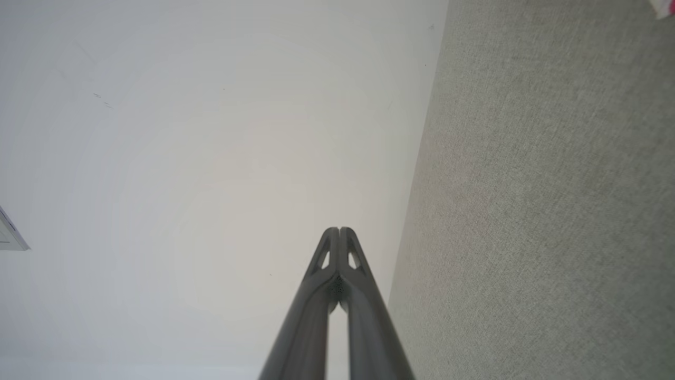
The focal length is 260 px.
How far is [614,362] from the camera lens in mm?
112

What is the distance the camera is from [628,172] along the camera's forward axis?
0.108 m

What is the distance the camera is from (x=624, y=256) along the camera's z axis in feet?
0.362
